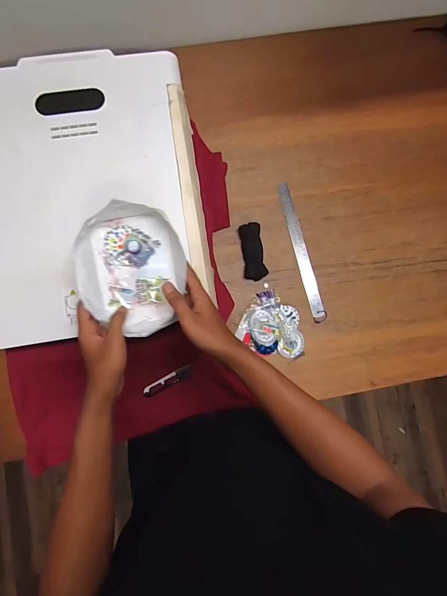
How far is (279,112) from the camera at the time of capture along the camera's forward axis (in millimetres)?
783

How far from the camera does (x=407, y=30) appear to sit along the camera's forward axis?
2.740 ft

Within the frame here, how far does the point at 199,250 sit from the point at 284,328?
0.938 feet

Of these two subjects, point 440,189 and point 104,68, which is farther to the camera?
point 440,189

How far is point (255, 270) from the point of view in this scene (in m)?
0.738

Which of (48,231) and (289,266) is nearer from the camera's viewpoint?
(48,231)

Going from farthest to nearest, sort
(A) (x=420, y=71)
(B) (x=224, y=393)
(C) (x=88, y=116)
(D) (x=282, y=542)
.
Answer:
(A) (x=420, y=71) > (B) (x=224, y=393) > (C) (x=88, y=116) > (D) (x=282, y=542)

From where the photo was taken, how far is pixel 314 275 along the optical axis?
0.759 metres

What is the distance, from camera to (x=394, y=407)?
5.159 feet

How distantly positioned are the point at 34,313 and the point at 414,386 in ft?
5.442

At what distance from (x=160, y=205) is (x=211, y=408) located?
452 millimetres

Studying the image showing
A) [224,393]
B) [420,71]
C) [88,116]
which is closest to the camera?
[88,116]

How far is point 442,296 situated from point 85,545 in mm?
856

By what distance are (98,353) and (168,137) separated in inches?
15.87

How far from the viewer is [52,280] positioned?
1.996 feet

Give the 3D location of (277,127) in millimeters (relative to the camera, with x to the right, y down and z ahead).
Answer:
(130, -415, 780)

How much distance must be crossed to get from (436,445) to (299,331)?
135.1cm

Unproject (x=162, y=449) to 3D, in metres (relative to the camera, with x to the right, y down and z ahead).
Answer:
(-0.106, 0.259, 0.544)

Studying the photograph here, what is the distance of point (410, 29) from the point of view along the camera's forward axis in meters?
0.836

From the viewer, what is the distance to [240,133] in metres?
0.775

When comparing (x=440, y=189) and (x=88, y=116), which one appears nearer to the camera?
(x=88, y=116)

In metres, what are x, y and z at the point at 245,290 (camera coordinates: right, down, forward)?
(0.049, -0.016, 0.745)

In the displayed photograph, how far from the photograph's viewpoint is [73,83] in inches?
22.46
